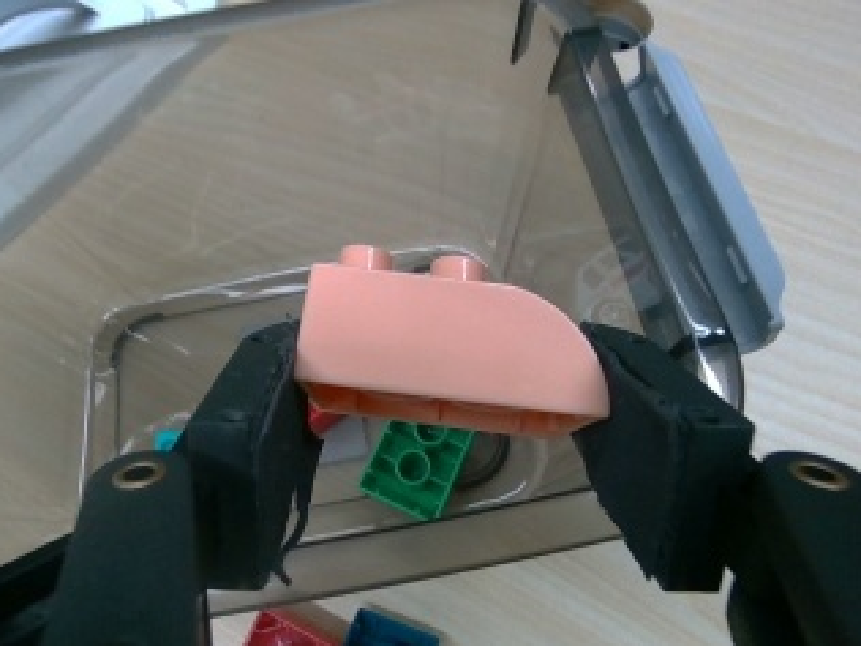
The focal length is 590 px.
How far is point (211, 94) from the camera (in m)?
0.199
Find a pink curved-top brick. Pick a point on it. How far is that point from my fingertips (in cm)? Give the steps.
Where the fingertips would meet: at (438, 361), depth ~ 11.2 cm
Pink curved-top brick: at (442, 347), depth ~ 9.5 cm
Forward = object depth - fingertip depth = 9.5 - 11.2 = -1.7 cm
Right of the fingertips ~ -0.1 cm
Down from the fingertips ~ -0.3 cm
Total distance = sqrt(forward**2 + right**2 + down**2) = sqrt((-1.7)**2 + (-0.1)**2 + (-0.3)**2) = 1.7 cm
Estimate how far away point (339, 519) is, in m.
0.241
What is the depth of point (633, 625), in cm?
21.9
